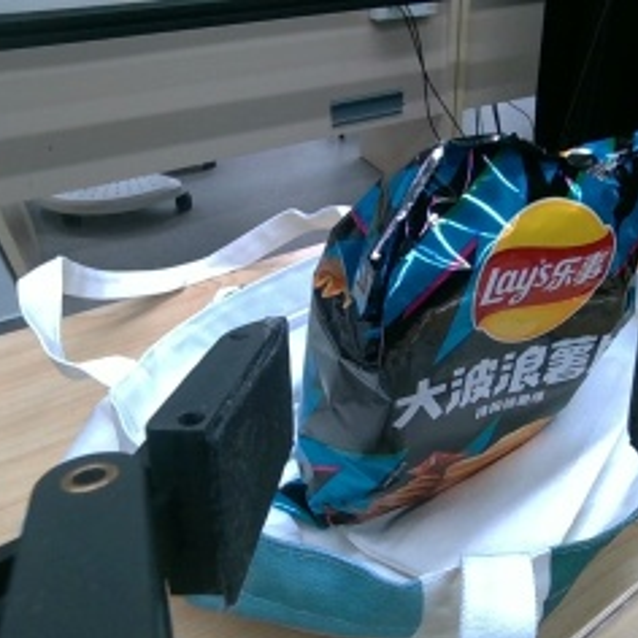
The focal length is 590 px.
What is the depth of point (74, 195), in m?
1.721
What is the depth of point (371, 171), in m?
2.147
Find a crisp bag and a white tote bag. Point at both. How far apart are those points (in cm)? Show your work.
Crisp bag: pixel (474, 277), depth: about 19.5 cm
White tote bag: pixel (444, 574), depth: about 18.7 cm
Difference in the image plane: about 9.6 cm
Depth difference = 19.5 - 18.7 = 0.8 cm
Total distance = sqrt(difference in the image plane^2 + depth difference^2) = sqrt(9.6^2 + 0.8^2) = 9.6 cm
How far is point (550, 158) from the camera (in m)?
0.207
